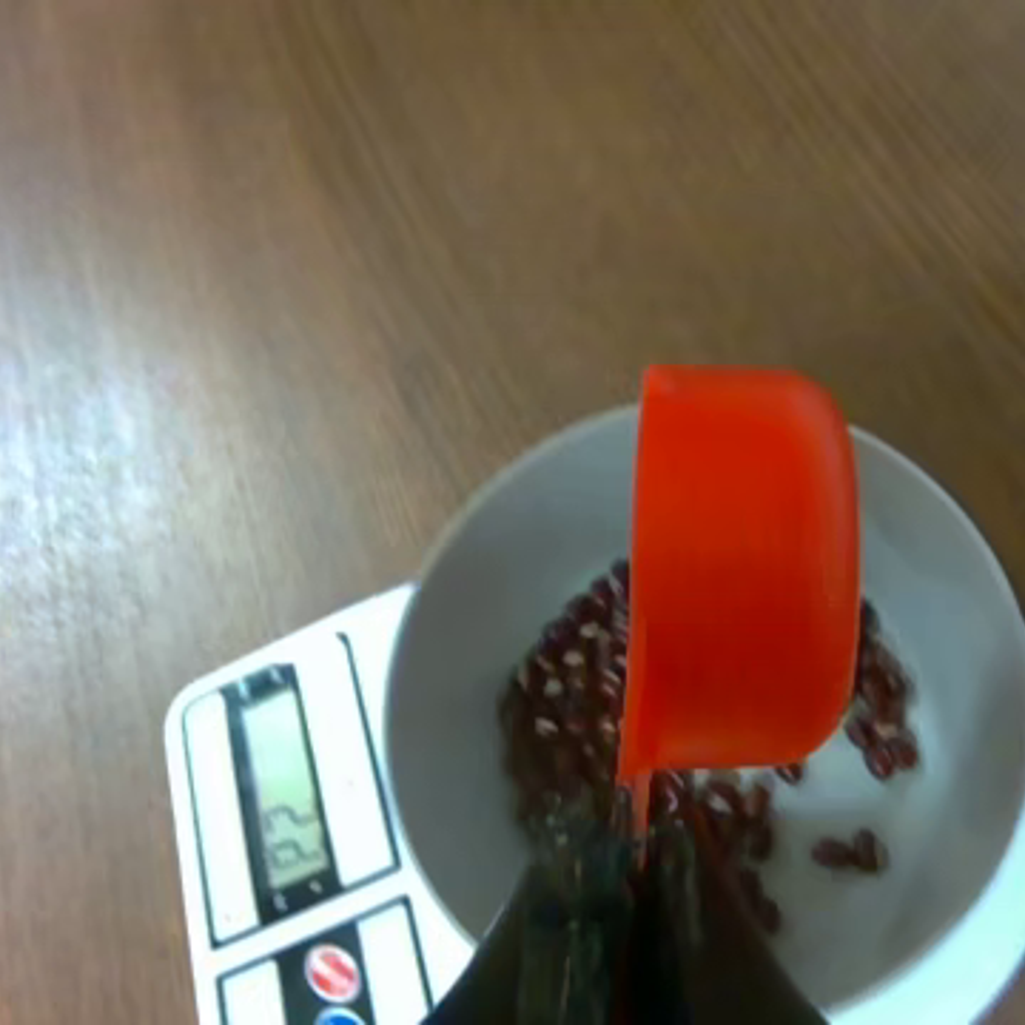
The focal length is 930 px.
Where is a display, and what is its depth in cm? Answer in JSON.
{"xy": [291, 829], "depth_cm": 24.0}
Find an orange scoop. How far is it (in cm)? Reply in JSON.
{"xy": [747, 485], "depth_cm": 10.4}
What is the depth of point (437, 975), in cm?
21.5
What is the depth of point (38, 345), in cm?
35.7
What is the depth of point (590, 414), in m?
0.303
